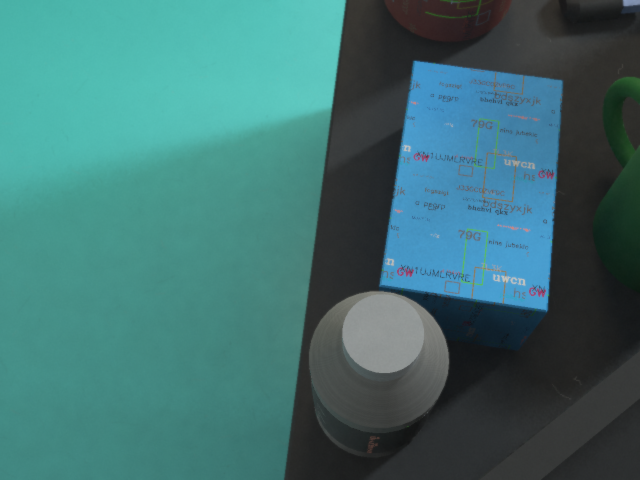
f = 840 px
<question>How far does the camera sit from the bottle at pixel (376, 372)? [mm]</question>
<answer>301</answer>
<question>How far does the camera sit from point (405, 331)? [mm]</question>
<answer>307</answer>
<question>How far does the camera sit from point (33, 67)? [mm]</question>
<answer>1329</answer>
<question>How far does the camera sit from the box at pixel (475, 202)? [mm]</question>
<answer>383</answer>
